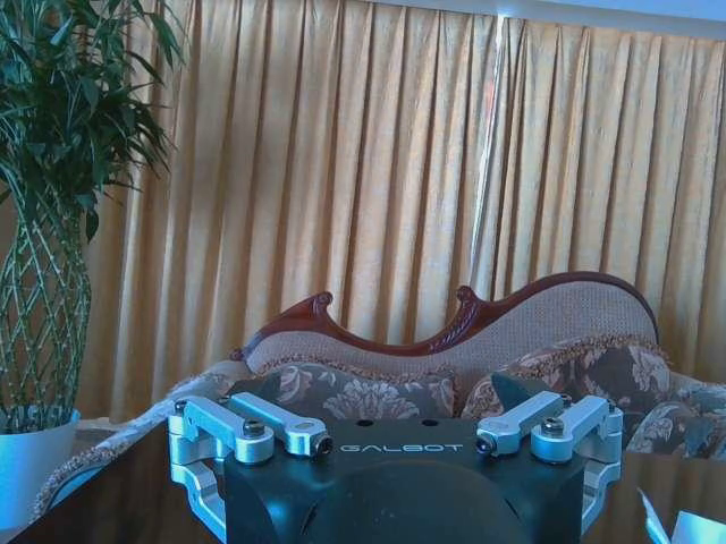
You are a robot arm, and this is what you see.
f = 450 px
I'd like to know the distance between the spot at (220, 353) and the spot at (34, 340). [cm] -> Around 85.6 cm
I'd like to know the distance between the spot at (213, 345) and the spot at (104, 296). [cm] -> Around 59.6 cm
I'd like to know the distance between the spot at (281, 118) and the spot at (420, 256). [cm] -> Around 99.9 cm
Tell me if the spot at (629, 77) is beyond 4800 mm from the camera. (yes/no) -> No
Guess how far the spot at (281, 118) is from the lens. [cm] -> Around 227.0 cm
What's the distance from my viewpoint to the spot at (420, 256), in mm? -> Around 2307 mm
